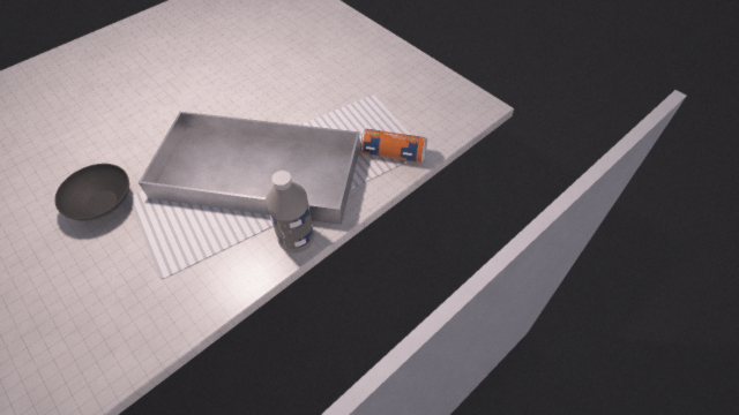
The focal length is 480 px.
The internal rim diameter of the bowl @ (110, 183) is 5.2 inches.
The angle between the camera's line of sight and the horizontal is 54°.
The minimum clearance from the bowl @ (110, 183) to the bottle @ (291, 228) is 11.8 inches.
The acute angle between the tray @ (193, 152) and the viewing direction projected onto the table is 79°.
